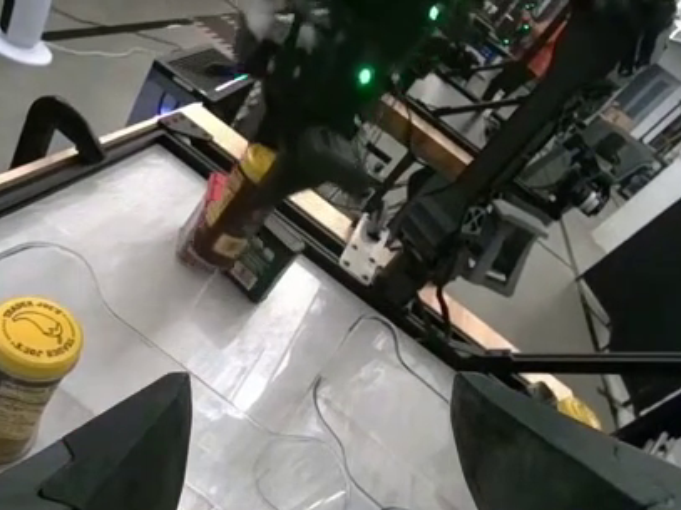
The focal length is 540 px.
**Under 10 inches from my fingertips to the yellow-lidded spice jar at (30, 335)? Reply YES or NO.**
YES

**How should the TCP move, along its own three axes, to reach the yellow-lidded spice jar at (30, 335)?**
left by 5.4 inches, then down by 2.1 inches, then forward by 6.2 inches

